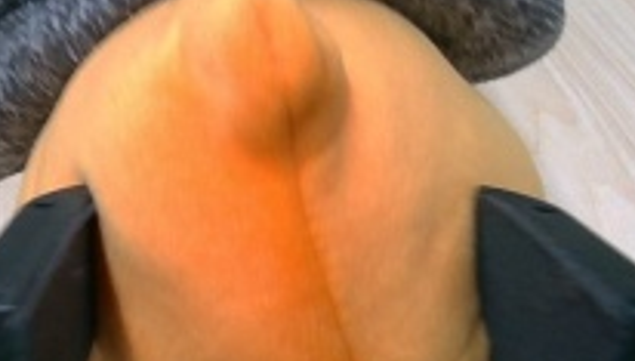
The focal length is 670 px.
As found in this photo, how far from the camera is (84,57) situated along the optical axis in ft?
0.39

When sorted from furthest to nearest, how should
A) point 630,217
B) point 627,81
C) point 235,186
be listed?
point 627,81 > point 630,217 > point 235,186

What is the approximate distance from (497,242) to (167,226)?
0.142 ft

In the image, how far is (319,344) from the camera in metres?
0.08

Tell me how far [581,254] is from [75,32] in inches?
3.54

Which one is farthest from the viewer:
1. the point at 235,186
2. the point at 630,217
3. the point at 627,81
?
the point at 627,81

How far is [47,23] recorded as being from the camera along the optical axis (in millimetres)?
119

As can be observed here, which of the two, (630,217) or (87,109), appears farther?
(630,217)

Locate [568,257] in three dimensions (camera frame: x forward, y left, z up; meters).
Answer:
(0.080, -0.028, -0.009)

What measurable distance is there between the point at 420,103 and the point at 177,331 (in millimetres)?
45

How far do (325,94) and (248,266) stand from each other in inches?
0.91

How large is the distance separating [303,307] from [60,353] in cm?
3.0

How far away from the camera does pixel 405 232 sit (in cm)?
8.9

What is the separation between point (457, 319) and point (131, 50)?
0.208 ft

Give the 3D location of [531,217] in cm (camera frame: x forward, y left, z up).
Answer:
(8.9, -2.7, -0.5)

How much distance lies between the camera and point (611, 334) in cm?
7.2

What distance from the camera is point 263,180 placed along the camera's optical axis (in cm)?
8.1

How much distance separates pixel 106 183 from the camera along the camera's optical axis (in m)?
0.09

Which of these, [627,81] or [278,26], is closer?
[278,26]

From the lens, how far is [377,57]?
0.10 m

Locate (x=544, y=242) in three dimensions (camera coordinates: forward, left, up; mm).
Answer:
(83, -26, -7)

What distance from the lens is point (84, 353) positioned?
0.08 m

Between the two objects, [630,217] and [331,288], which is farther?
[630,217]
